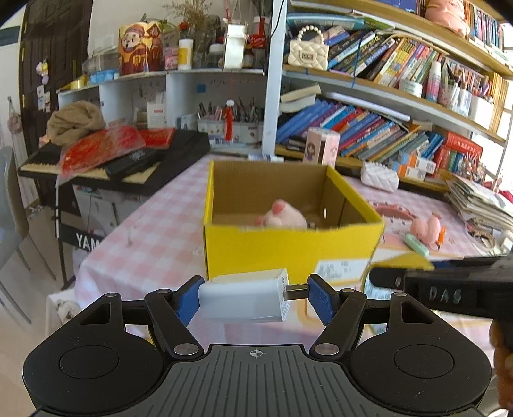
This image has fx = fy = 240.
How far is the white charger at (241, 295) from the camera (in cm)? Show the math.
Real size ≈ 4.5 cm
Opposite edges: (198, 297), (283, 295)
Size in pixels = sqrt((283 - 198)^2 + (297 - 295)^2) = 85 px
Depth = focal length * real size / size in pixels = 240 * 4.5 / 85 = 12.7 cm
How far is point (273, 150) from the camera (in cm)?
77.3
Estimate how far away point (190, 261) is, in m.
0.372
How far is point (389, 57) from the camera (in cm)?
57.2
